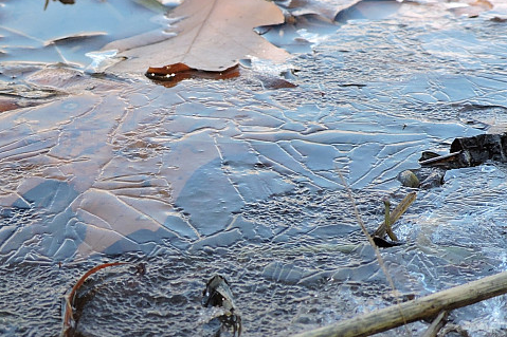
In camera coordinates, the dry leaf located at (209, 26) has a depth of 55 cm.
